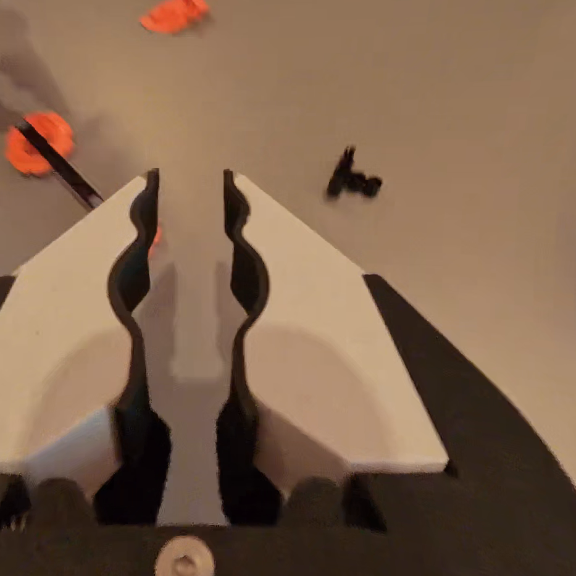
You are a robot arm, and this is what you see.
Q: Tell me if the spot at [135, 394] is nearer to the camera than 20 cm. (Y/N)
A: Y.
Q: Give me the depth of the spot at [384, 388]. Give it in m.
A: From the lens, the spot at [384, 388] is about 0.079 m away.
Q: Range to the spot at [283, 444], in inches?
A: The z-distance from the camera to the spot at [283, 444] is 2.9 in.
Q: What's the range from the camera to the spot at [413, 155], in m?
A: In camera coordinates, the spot at [413, 155] has a depth of 0.262 m.
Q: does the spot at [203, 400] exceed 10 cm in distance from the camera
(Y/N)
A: Y.
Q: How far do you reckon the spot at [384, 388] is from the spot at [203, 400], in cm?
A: The 3D distance between the spot at [384, 388] and the spot at [203, 400] comes to 16.7 cm.
